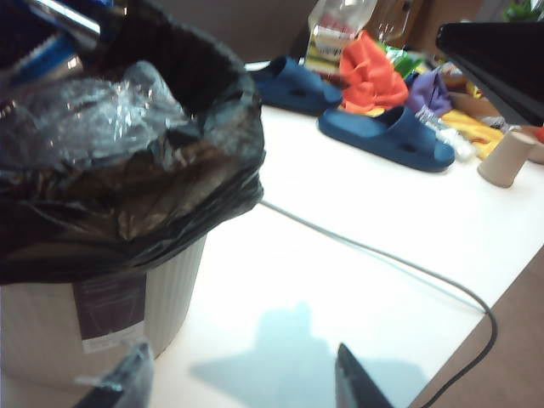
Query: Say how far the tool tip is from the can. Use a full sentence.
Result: The can is located 20.0 cm from the end effector's fingertips.
